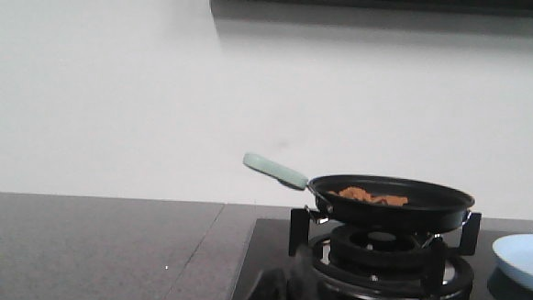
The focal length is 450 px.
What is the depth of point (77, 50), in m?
0.69
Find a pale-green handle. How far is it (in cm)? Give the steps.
Position in the image: (288, 176)
Opposite edges: (244, 156), (306, 185)
Size in the image = √((306 − 244)² + (185 − 156)²) = 68 px
Physical size ≈ 6.1 cm
Depth = focal length × physical size ÷ size in the image = 450 × 6.1 ÷ 68 = 40.4 cm
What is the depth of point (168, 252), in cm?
51.5
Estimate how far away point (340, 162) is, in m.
0.74
